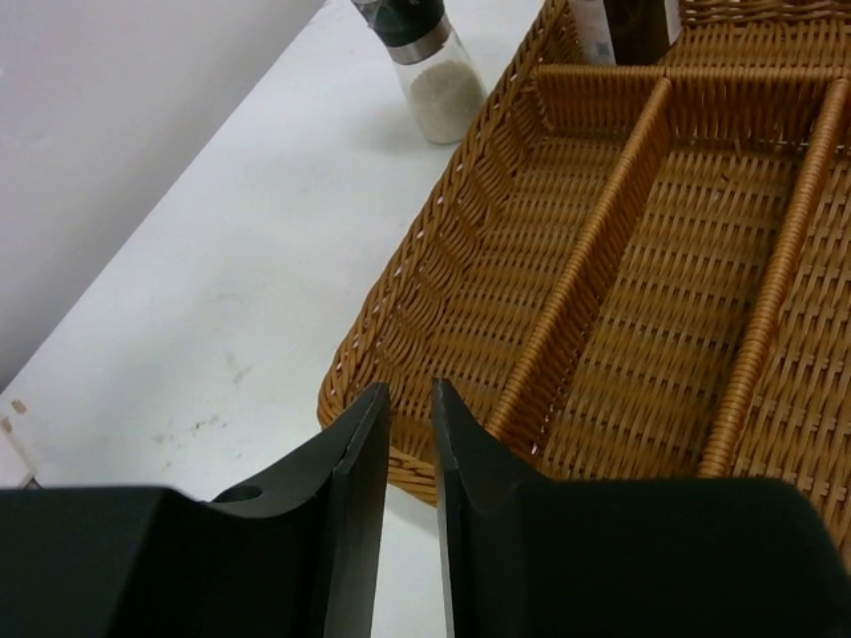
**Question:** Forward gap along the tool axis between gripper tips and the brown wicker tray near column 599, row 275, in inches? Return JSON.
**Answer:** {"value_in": 4.8}

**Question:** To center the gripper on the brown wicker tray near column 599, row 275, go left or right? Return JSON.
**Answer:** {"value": "right"}

